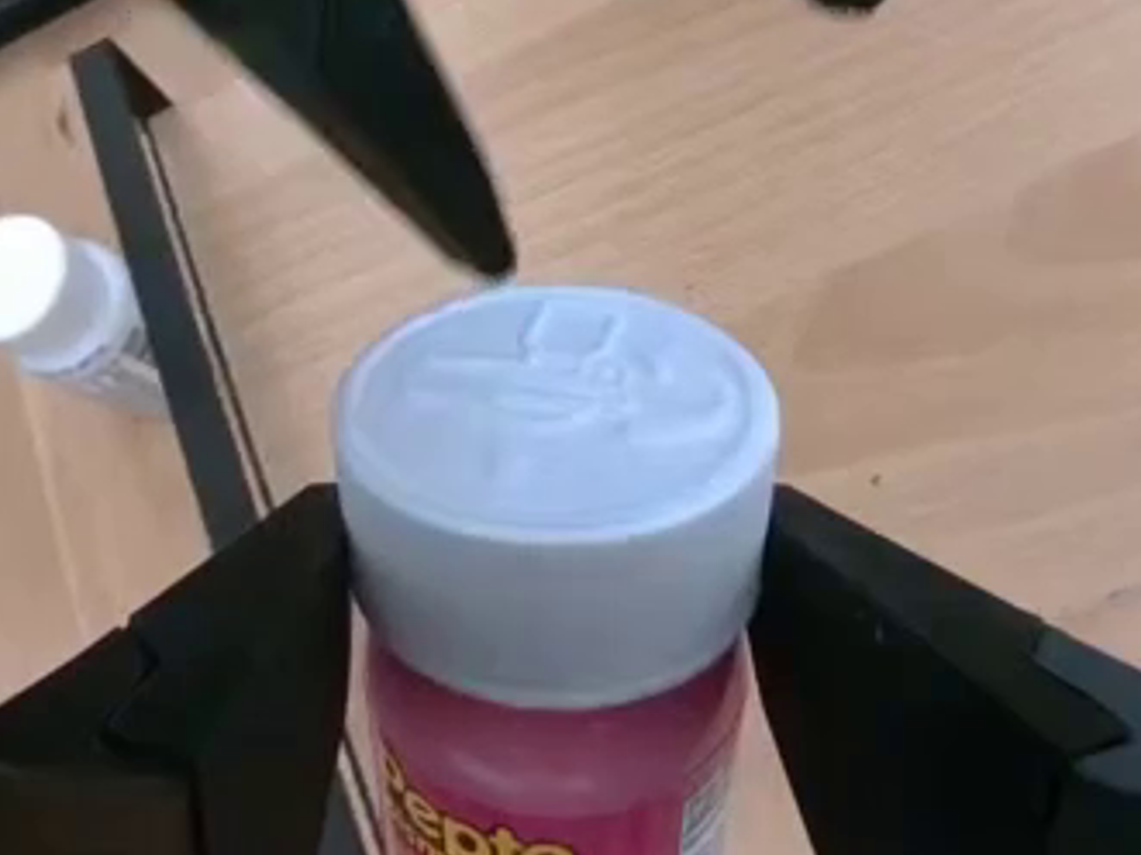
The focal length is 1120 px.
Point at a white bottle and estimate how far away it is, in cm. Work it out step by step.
Position in the image: (43, 305)
Endpoints: (42, 376), (99, 246)
Size in the image = √((99 - 42)² + (376 - 246)²) = 142 px
Real size ≈ 4.7 cm
Depth = focal length · real size / size in the image = 1120 · 4.7 / 142 = 37.1 cm
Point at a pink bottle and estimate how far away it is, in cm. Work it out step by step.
Position in the image: (556, 411)
Endpoints: (370, 617), (746, 617)
Size in the image = 746 - 370 = 376 px
Real size ≈ 3.1 cm
Depth = focal length · real size / size in the image = 1120 · 3.1 / 376 = 9.2 cm
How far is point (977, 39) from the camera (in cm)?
24.4
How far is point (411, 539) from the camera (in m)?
0.09
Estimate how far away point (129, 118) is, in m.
0.26
